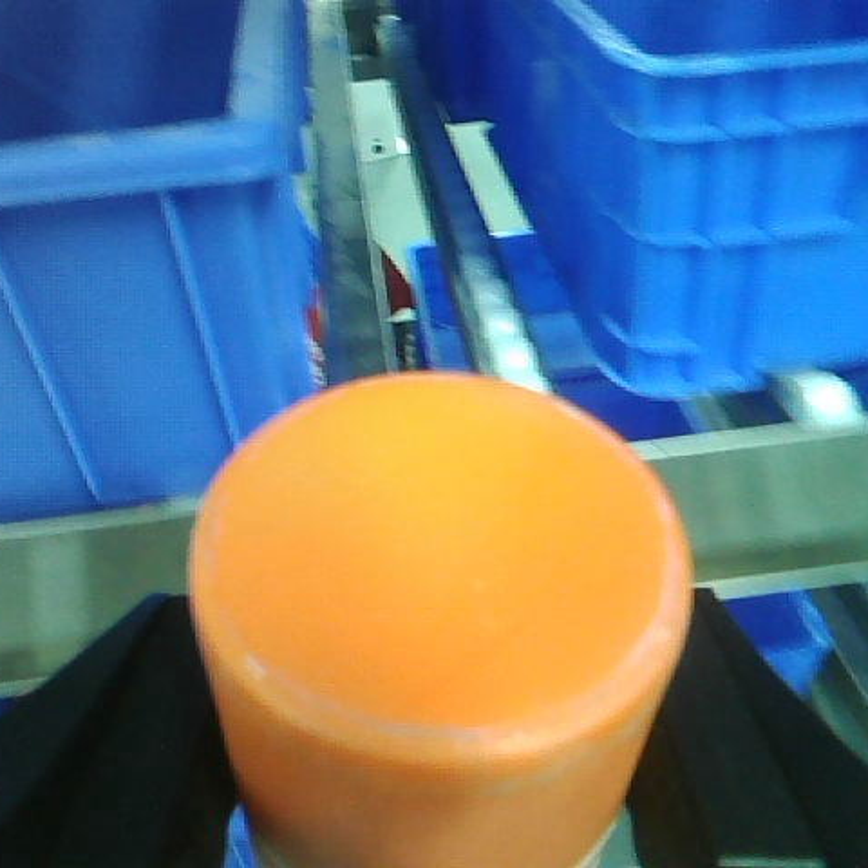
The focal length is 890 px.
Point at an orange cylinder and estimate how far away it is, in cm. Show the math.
Location: (442, 565)
Endpoints: (196, 621), (686, 621)
Apparent size = 686 - 196 = 490 px
Physical size: about 4.4 cm
Depth = focal length * physical size / apparent size = 890 * 4.4 / 490 = 8.0 cm
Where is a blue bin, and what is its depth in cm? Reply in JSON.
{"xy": [84, 257], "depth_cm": 31.5}
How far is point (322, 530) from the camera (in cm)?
8.4
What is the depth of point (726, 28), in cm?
74.9
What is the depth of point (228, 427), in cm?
36.6
